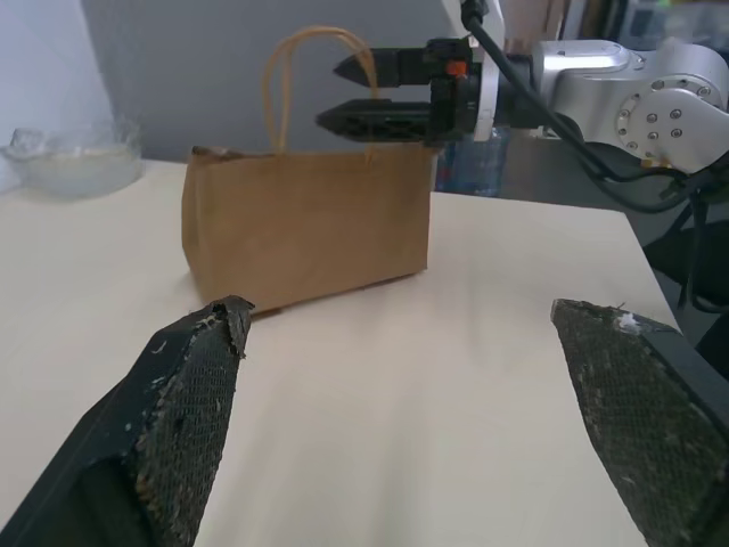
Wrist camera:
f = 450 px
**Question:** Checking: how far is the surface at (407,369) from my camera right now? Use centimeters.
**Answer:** It's about 32.1 centimeters away.

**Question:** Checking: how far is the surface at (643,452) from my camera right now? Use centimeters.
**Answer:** It's about 7.1 centimeters away.

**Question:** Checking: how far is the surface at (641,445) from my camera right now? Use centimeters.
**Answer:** It's about 7.1 centimeters away.

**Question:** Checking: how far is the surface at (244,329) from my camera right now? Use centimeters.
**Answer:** It's about 10.0 centimeters away.

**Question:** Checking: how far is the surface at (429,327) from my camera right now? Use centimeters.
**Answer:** It's about 35.6 centimeters away.

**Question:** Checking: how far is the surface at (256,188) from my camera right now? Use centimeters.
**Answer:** It's about 32.8 centimeters away.

